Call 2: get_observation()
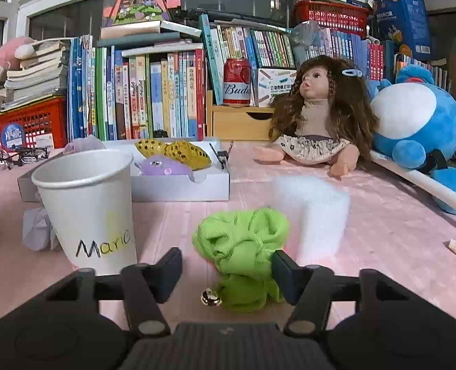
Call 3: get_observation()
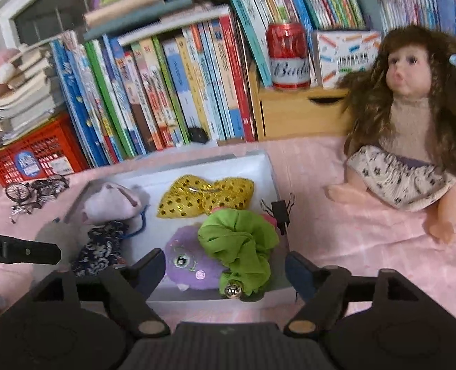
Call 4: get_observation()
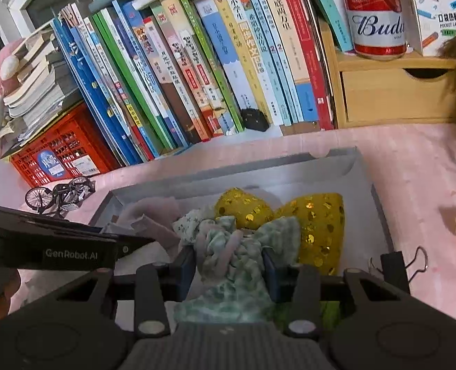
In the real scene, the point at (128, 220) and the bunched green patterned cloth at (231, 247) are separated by 132 mm, point to point.
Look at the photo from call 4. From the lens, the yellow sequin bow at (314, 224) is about 166 mm away.
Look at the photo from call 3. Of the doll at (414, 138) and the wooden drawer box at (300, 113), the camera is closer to the doll.
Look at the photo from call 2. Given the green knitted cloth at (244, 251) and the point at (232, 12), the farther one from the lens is the point at (232, 12).
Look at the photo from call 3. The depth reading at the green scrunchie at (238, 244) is 202 mm.
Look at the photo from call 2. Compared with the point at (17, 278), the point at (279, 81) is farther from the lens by 425 mm.
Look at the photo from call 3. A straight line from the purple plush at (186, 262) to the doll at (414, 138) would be 296 mm long.
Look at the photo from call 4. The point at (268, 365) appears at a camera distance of 43 mm.
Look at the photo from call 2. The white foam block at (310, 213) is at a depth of 183 mm.
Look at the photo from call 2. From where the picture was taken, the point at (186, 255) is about 214 mm away.
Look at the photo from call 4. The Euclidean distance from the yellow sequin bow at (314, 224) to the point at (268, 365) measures 133 mm.
